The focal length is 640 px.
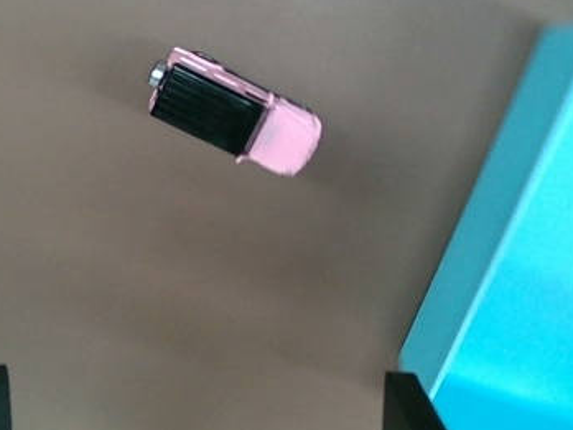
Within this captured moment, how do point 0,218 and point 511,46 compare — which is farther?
point 0,218

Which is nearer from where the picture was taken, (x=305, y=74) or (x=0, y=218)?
(x=305, y=74)

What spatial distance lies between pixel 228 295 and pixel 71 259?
13.4 cm

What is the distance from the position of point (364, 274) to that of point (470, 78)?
17.8 cm

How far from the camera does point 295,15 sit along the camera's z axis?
46.5 cm

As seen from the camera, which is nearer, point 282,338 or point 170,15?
point 170,15

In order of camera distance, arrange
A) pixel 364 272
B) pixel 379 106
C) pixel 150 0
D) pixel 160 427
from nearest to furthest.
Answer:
pixel 150 0 → pixel 379 106 → pixel 364 272 → pixel 160 427

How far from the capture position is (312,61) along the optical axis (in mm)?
477

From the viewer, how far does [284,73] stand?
480mm

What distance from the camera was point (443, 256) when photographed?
53.0 cm

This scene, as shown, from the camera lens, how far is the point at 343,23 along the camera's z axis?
1.537ft

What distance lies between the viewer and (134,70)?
0.476 m

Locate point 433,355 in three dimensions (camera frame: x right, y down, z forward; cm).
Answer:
(10.6, 10.0, 47.9)

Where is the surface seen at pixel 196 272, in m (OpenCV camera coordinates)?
(-0.075, 0.047, 0.534)

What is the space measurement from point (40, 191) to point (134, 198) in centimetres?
7.7

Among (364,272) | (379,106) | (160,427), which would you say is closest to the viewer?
(379,106)

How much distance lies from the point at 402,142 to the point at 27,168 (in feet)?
0.984

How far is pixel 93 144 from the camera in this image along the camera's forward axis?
49.5cm

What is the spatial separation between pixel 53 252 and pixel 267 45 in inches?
9.71

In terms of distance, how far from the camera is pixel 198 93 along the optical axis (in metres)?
0.422

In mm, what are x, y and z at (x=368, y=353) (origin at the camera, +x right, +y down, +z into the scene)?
(68, 117, 563)

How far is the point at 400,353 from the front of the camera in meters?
0.555

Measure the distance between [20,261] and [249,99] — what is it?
9.89 inches
